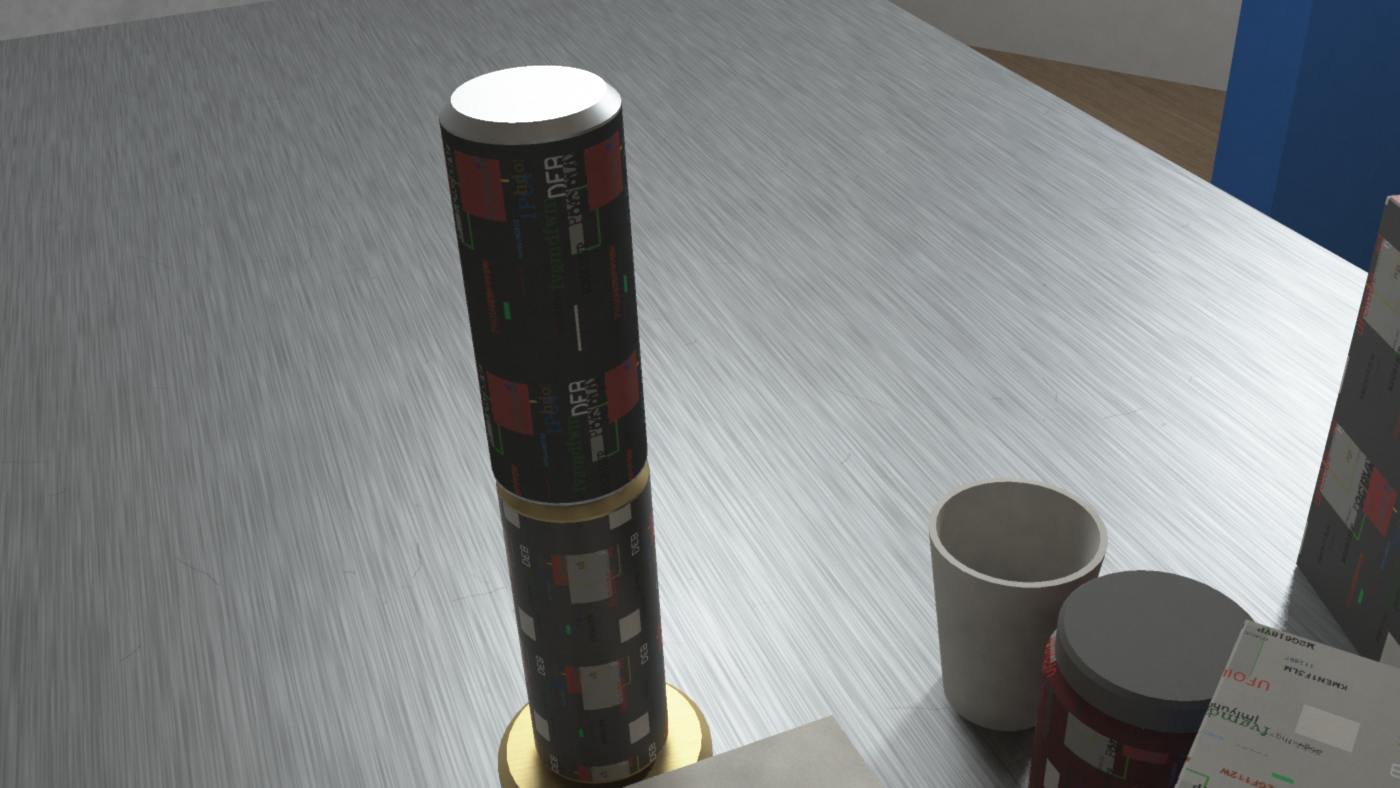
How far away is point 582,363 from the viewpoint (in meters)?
0.42

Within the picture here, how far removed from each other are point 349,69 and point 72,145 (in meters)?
0.26

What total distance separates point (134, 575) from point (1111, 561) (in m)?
0.49

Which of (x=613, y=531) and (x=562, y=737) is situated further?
(x=562, y=737)

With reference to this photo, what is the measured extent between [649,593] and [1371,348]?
1.080 ft

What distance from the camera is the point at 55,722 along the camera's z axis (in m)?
0.62

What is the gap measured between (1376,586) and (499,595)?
0.40 metres

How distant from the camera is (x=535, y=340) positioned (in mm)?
417

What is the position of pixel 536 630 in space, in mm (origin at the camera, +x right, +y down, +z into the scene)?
(-58, 84, 491)

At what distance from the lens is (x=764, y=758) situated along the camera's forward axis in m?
0.50

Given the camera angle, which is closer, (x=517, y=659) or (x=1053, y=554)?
(x=1053, y=554)

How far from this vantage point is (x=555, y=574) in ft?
1.54

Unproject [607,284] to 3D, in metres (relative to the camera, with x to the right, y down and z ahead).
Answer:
(-0.028, -0.033, 0.417)

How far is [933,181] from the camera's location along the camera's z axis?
1060 millimetres

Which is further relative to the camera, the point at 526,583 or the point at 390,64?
the point at 390,64

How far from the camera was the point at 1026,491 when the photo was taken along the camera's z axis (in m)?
0.59

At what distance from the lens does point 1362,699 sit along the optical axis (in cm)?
32.7
